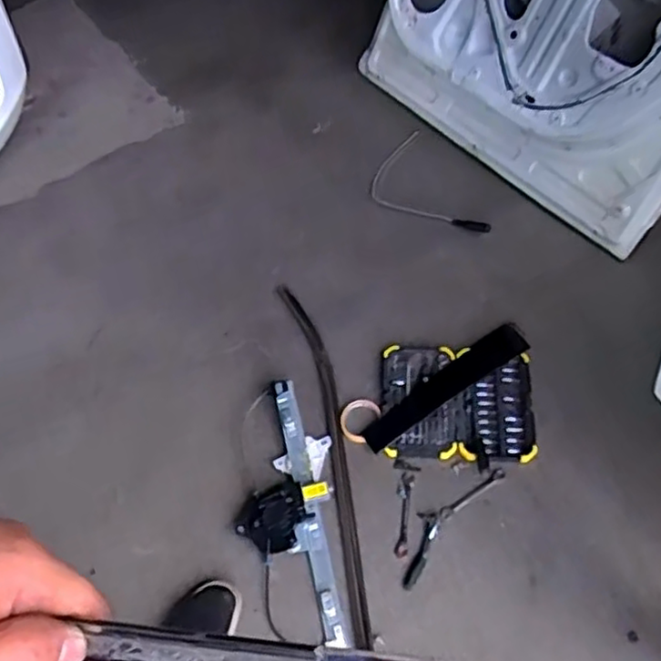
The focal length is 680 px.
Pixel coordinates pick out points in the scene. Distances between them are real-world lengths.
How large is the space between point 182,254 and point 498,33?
3.081 feet

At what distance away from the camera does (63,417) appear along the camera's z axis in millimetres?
1551

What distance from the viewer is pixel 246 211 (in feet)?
5.85

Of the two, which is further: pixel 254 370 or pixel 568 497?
pixel 254 370

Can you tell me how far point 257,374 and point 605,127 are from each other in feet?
3.13

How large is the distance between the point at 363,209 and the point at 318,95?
460 millimetres

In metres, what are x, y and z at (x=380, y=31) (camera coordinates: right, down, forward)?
(0.142, -0.858, 1.939)

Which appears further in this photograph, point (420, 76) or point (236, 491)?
point (420, 76)

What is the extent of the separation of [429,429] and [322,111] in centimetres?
104.2

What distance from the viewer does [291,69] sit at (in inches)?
80.36

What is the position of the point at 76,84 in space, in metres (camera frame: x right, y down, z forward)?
(-0.811, -0.788, 2.163)

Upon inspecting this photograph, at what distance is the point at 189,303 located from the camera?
5.401 ft

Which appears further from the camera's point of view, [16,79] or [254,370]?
[16,79]

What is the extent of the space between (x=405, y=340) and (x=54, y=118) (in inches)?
51.48

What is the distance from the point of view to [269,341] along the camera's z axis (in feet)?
5.01

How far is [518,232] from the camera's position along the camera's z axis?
1657 millimetres

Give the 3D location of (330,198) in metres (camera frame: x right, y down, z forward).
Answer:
(0.001, -0.348, 1.788)

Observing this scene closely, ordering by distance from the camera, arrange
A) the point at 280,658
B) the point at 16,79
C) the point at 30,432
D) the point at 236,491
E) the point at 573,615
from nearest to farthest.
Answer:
1. the point at 280,658
2. the point at 573,615
3. the point at 236,491
4. the point at 30,432
5. the point at 16,79

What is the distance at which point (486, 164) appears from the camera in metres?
1.78

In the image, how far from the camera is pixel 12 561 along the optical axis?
28.0 cm

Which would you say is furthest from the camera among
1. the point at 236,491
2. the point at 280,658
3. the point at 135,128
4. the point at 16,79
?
the point at 135,128

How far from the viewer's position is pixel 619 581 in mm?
1226

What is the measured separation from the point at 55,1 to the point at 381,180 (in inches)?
54.70
